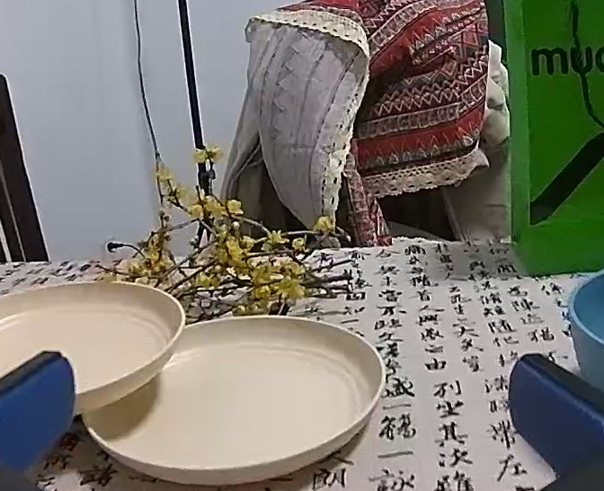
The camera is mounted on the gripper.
what depth is the surface at (312, 202) at
Round it.
107 centimetres

Compute the depth of the surface at (448, 215) in camera coordinates. Round it.
129 centimetres

What depth would a depth sensor at the camera report for the surface at (25, 176)? Round it.
128 centimetres

What's the camera's distance to the surface at (333, 206)? Round it.
103 centimetres

